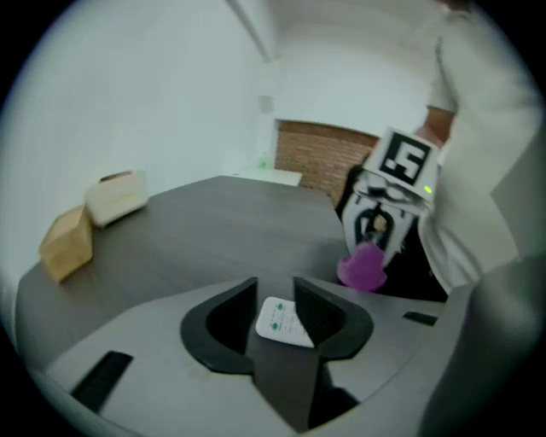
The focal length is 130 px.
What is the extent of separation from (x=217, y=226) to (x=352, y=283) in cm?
31.2

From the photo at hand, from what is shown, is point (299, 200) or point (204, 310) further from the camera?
point (299, 200)

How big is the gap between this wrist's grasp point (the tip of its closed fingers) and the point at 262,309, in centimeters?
8.1

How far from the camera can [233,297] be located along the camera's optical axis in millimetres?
66

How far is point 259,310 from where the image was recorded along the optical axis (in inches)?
5.85

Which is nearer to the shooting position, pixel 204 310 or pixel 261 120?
pixel 204 310

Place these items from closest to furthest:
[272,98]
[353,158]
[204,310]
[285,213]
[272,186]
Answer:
[204,310] < [285,213] < [272,186] < [272,98] < [353,158]

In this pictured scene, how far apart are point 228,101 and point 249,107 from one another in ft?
1.24

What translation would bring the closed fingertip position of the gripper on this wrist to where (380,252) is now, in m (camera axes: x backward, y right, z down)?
(-0.026, 0.127, -0.008)

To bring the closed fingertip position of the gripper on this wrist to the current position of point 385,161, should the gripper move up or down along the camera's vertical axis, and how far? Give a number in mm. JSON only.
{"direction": "up", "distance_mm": 122}

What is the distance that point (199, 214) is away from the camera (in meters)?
0.36

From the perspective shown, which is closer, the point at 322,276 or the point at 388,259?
the point at 388,259

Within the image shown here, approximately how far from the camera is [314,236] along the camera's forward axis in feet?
1.07

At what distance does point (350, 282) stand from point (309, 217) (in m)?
0.30

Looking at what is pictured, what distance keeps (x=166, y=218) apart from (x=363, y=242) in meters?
0.47

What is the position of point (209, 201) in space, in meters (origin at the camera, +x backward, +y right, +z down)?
(-0.455, -0.246, -0.058)

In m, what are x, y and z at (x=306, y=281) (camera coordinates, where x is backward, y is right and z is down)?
(-0.092, 0.025, 0.050)

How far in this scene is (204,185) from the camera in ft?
2.12

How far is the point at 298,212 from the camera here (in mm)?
458

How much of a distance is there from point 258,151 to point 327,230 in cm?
146.8

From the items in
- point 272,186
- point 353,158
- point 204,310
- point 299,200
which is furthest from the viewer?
point 353,158

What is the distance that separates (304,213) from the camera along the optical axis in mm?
451

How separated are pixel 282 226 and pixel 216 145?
31.55 inches

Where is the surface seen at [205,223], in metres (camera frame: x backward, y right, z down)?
(-0.322, -0.187, 0.016)

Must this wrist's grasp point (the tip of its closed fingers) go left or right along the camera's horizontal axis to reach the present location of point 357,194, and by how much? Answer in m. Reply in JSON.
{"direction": "right", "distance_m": 0.116}

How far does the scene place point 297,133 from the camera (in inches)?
59.59

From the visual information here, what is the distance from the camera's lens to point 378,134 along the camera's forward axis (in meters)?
1.24
